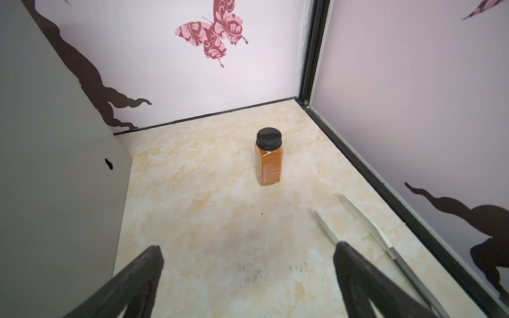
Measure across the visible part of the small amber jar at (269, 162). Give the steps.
Physical size ≈ 10.8 cm
Edges: (269, 127), (269, 184)
Apparent size = 184 − 127 = 57 px
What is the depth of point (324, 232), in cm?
29.1
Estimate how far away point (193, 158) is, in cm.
42.1
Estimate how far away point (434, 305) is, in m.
0.208
